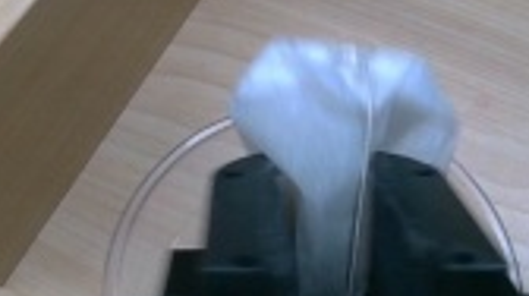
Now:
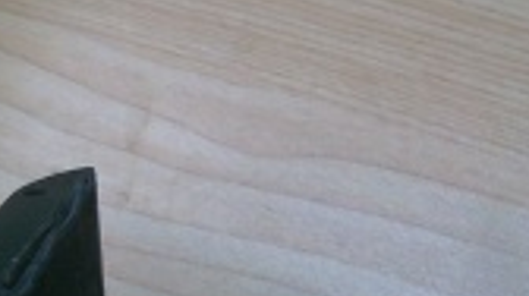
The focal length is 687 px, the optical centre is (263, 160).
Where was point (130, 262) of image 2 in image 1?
hidden
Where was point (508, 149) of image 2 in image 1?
out of view
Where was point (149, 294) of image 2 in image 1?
hidden
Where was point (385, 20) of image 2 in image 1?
out of view
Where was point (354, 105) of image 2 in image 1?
out of view
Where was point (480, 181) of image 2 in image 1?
out of view
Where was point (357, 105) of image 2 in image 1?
out of view
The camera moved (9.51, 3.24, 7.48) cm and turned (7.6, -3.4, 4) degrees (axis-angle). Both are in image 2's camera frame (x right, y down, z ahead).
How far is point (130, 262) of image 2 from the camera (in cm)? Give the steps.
In image 1: hidden, so can't triangulate
Depth by eye ≈ 13.3 cm
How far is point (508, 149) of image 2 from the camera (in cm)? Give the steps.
In image 1: out of view, so can't triangulate
Depth by eye ≈ 14.0 cm
